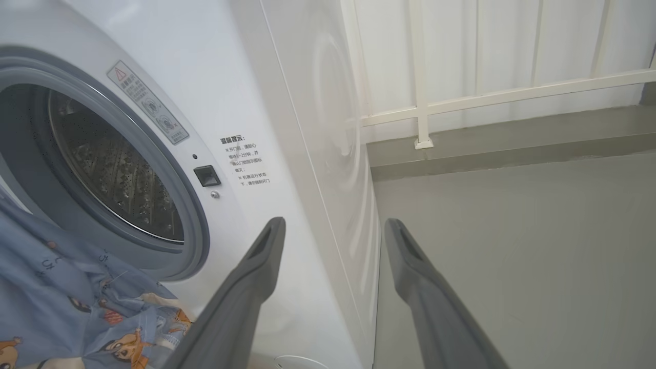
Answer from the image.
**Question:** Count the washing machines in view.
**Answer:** There is one washing machine.

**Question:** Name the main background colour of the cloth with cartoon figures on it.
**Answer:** Light blue

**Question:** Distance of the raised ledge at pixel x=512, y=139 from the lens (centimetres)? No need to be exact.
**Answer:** Roughly 68 cm

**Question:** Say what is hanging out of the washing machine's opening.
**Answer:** A patterned cloth is hanging out of the opening.

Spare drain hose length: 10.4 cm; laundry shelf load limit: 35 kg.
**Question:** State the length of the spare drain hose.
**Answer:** 10.4 cm

